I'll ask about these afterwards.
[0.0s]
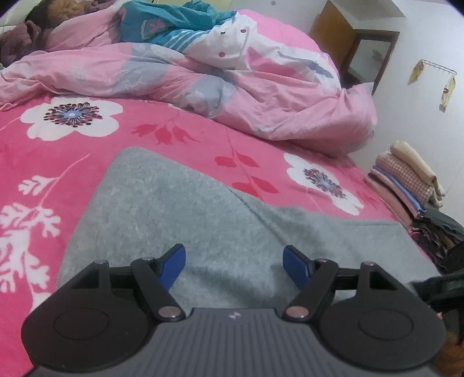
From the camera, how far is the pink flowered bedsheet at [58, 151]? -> 22.1 centimetres
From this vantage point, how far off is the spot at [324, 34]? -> 183.2 centimetres
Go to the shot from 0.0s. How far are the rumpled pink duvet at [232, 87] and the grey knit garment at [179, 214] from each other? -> 59.1 centimetres
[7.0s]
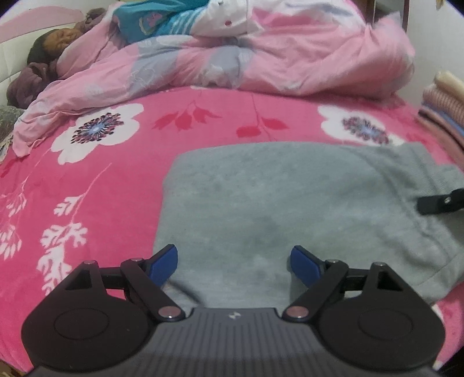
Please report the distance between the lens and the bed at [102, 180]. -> 26.6 centimetres
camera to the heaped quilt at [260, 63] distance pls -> 50.7 centimetres
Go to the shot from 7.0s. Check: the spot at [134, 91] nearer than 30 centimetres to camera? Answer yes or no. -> no
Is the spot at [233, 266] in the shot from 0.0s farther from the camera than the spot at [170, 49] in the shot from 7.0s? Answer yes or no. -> no
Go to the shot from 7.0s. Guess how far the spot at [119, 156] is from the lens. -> 30.9 centimetres
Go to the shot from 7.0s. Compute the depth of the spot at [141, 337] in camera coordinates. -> 4.7 centimetres
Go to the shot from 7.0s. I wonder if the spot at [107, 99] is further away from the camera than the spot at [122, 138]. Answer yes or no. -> yes
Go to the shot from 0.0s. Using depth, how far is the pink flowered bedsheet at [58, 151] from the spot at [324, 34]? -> 279.3 centimetres
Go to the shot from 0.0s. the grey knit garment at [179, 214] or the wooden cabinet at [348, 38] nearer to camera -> the grey knit garment
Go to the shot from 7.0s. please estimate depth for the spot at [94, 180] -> 26.4 centimetres
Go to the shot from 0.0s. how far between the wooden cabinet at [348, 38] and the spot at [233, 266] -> 322.2 centimetres
